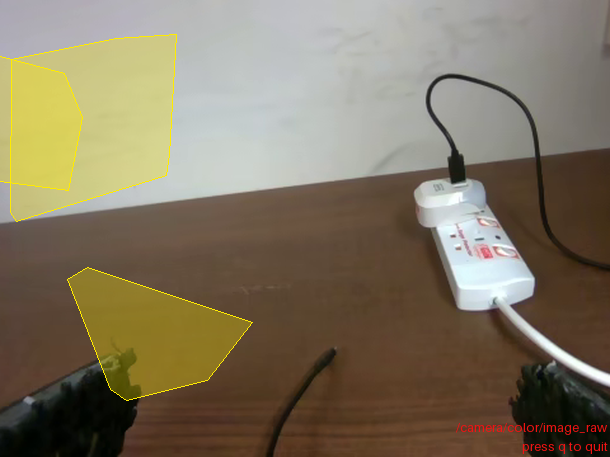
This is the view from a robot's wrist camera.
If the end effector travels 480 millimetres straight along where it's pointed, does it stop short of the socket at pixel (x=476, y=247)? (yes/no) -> no
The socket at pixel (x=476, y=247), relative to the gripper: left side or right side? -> right
